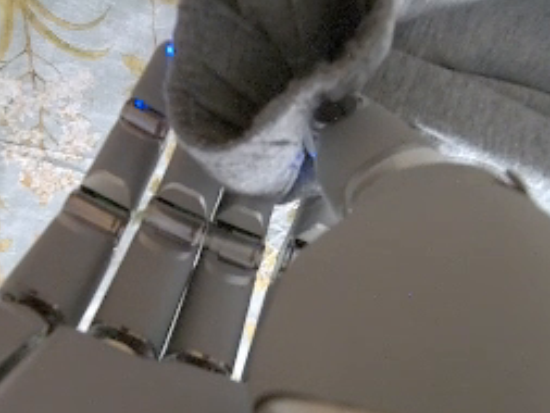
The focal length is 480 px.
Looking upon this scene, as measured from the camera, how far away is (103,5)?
1.601 feet

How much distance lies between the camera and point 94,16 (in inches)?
19.13

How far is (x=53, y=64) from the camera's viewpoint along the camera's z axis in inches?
18.80

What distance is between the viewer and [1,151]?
47.1 centimetres

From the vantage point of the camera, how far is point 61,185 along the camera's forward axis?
500mm

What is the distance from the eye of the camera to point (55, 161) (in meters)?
0.49

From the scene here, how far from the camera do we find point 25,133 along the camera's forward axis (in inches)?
18.80

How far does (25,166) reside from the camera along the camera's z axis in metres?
0.48
